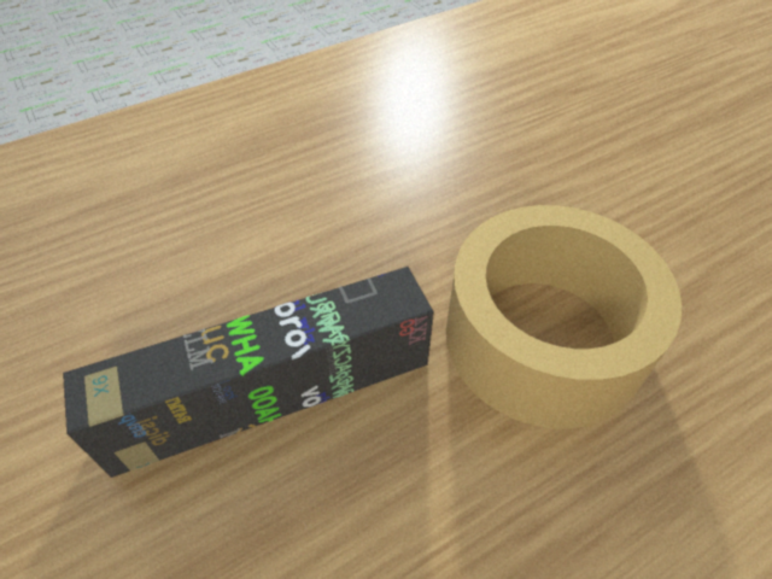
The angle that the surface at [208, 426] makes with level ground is 90 deg.
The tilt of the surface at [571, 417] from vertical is 0 deg.
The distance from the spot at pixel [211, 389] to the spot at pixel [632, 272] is 0.21 m.
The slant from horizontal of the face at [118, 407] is 1 deg.
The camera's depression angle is 52 deg.
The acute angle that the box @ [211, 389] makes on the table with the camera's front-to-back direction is 68 deg.
